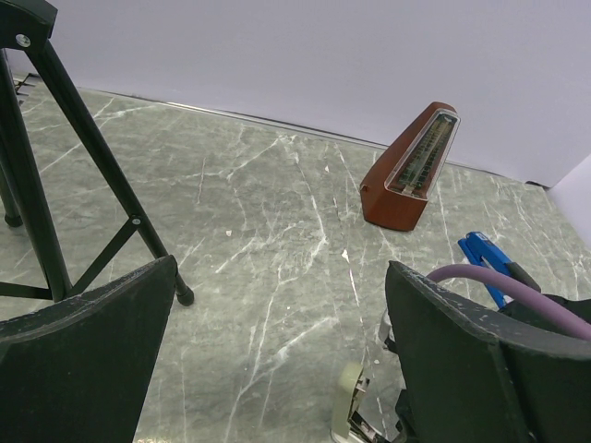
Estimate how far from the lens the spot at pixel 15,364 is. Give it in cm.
Approx. 6.6 cm.
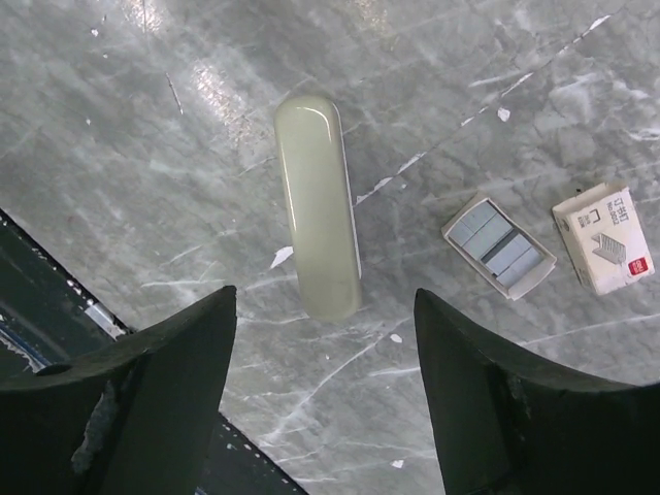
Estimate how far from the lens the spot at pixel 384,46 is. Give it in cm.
Approx. 19.7 cm.
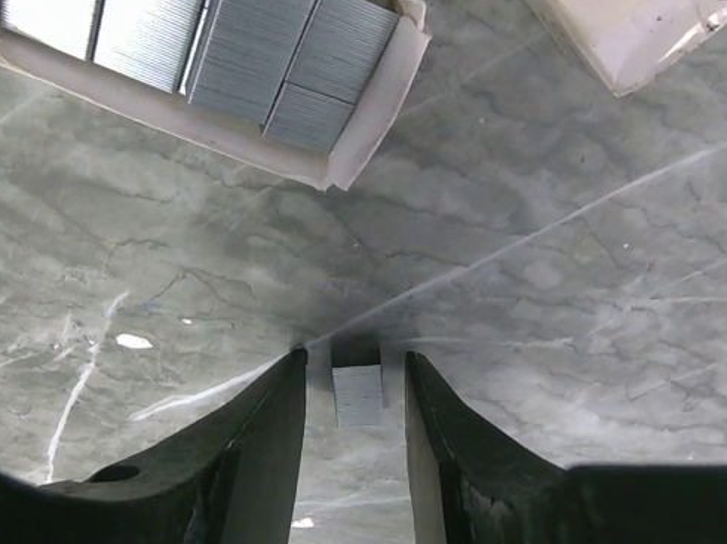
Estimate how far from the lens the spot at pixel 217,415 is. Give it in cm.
Approx. 9.9 cm.
